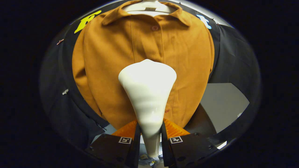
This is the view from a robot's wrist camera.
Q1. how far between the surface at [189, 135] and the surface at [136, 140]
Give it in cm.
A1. 6.3

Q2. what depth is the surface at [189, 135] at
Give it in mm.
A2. 64

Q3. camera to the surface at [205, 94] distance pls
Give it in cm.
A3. 22.6

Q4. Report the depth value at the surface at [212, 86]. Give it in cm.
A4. 26.6

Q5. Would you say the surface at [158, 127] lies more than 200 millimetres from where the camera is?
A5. Nope.

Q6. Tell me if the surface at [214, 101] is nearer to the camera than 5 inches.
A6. Nope.

